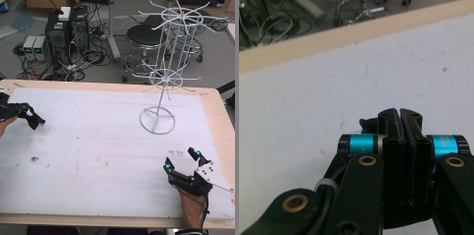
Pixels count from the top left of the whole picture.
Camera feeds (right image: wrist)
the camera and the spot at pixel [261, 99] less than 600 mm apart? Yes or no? Yes.
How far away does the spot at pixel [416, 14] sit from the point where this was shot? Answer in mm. 375 mm.
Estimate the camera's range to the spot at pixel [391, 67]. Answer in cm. 26.3 cm.
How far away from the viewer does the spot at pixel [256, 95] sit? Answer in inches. 9.4 in.
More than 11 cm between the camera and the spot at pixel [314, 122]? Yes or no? Yes.
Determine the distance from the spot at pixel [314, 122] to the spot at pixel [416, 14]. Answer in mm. 291 mm.
